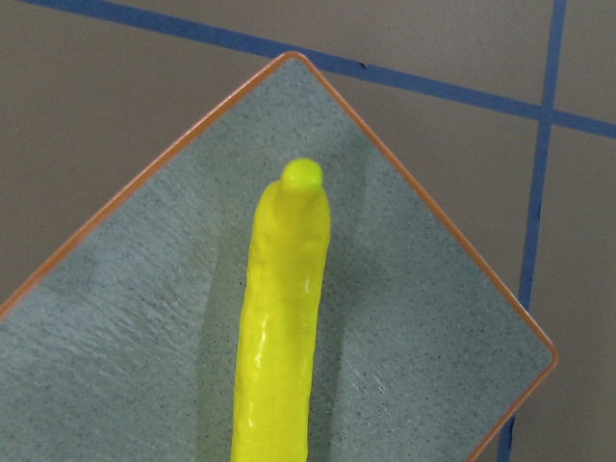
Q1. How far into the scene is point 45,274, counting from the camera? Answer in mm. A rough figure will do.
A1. Roughly 178 millimetres.

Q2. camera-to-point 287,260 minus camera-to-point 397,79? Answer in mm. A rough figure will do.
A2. Roughly -89 millimetres.

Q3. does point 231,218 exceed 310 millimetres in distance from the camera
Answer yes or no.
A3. No.

